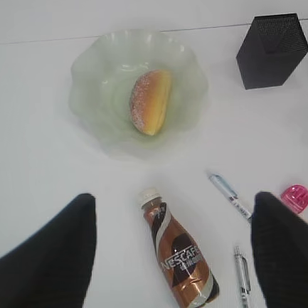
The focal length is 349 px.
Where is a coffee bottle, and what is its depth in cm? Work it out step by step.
Position in the image: (178, 258)
Edge pixels: (157, 260), (195, 241)
Size in the image = √((195 - 157)² + (260 - 241)²) = 42 px
Physical size ≈ 5.5 cm
Distance from the camera = focal length · physical size / size in the image = 349 · 5.5 / 42 = 45.7 cm
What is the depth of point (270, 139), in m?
0.594
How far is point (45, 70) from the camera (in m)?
0.613
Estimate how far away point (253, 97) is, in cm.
62.5
